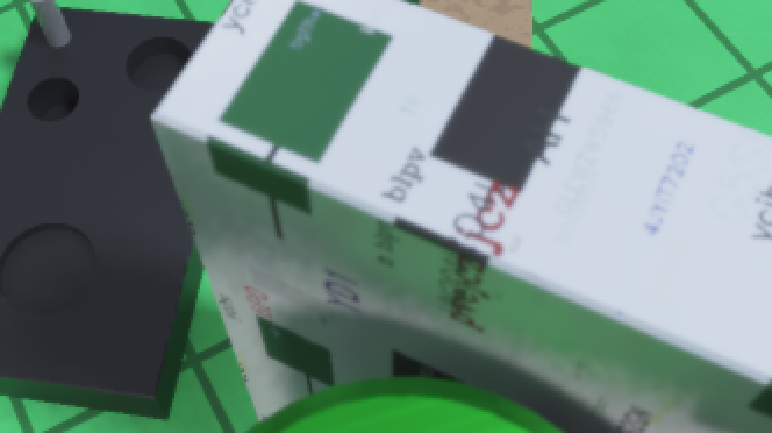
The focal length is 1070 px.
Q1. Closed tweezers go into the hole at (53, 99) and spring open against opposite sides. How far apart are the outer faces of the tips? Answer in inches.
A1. 0.6in

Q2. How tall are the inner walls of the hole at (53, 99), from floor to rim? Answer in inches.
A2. 0.5in

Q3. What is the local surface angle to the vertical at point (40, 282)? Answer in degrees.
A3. 90°

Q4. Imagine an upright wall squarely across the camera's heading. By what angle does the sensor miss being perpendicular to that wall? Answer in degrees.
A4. 27°

